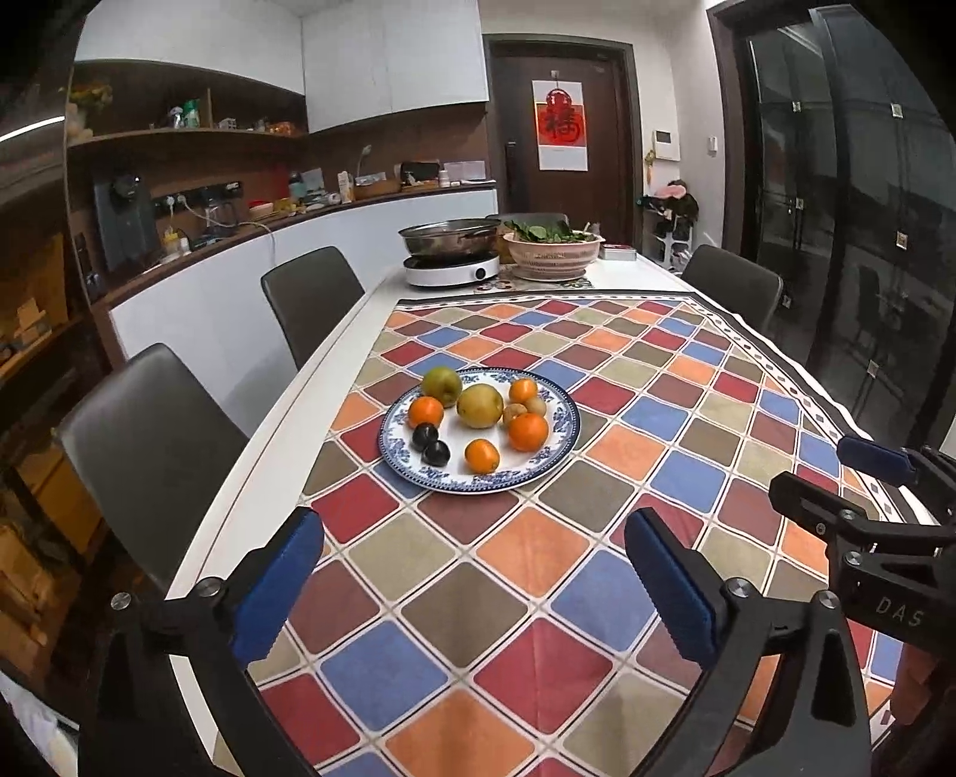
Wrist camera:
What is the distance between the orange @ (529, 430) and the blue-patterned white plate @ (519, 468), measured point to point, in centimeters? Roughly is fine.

About 4 cm.

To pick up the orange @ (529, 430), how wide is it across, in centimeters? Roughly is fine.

About 4 cm.

